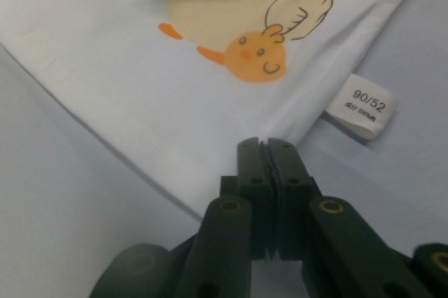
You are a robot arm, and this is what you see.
The real-world width of the small size label located at (361, 105) is close to 2 centimetres.
